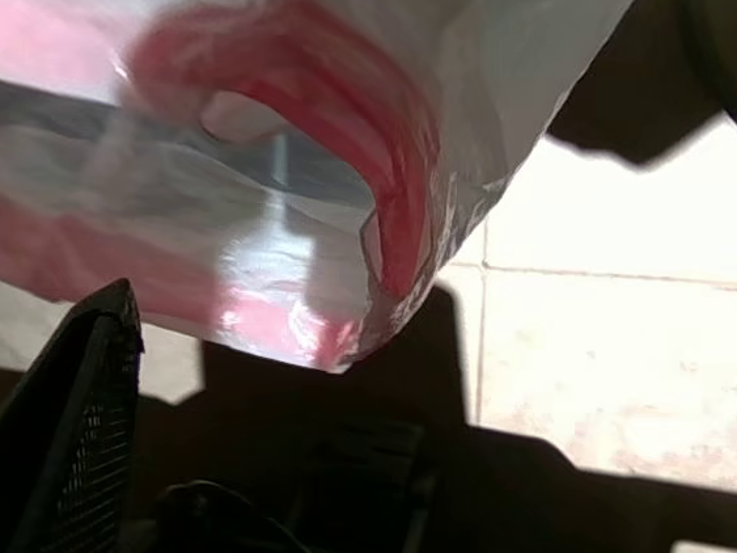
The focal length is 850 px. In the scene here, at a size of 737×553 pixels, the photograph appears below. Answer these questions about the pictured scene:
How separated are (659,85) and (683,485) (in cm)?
26.3

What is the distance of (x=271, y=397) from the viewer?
0.607 m

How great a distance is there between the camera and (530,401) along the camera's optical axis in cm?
55.9

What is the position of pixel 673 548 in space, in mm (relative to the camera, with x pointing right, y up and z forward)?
(213, -190, 573)

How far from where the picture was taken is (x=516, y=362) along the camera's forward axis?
552mm

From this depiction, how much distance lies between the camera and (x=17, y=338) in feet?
2.103

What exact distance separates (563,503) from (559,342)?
12.4 centimetres

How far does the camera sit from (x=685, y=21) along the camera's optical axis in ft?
1.510

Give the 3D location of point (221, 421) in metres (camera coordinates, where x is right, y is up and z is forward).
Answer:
(-0.109, -0.108, 0.624)

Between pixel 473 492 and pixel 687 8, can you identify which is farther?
pixel 473 492

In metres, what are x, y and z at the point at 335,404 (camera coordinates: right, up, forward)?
(-0.024, -0.090, 0.595)

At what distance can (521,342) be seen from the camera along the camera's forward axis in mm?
547

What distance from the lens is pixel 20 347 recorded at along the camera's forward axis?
0.647 metres

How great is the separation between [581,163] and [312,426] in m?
0.262

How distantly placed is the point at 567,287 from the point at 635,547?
200 millimetres

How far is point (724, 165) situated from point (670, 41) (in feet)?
0.253

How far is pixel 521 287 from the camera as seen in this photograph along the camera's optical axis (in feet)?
1.752

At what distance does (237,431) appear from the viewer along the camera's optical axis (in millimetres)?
625

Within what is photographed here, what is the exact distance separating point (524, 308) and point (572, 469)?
0.123 m
